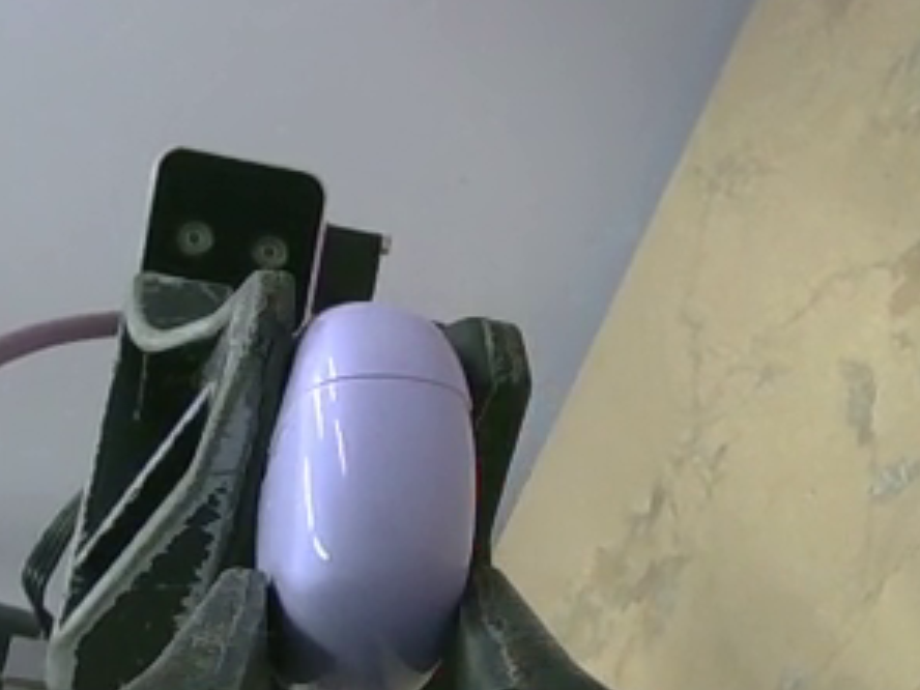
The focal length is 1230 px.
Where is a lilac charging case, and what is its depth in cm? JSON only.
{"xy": [368, 492], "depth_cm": 12.8}
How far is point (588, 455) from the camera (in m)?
0.617
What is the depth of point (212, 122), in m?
0.665
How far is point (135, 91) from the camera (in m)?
0.659
